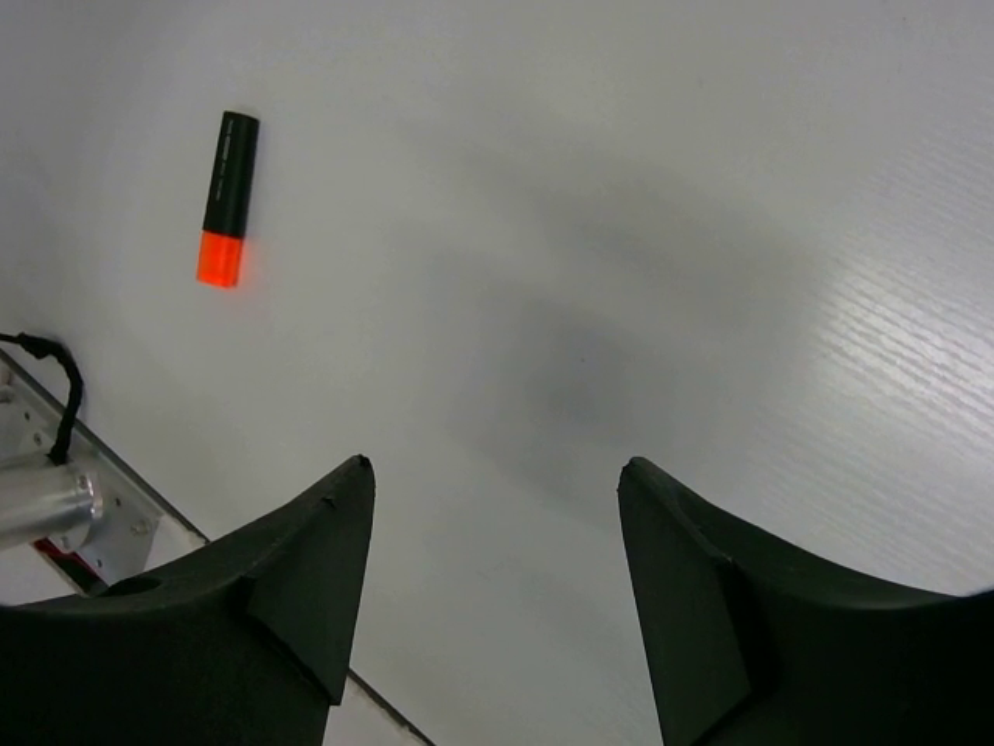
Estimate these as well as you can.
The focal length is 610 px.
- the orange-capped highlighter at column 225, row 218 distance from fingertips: 301 mm
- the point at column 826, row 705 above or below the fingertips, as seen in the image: below
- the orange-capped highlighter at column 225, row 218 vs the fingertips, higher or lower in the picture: higher
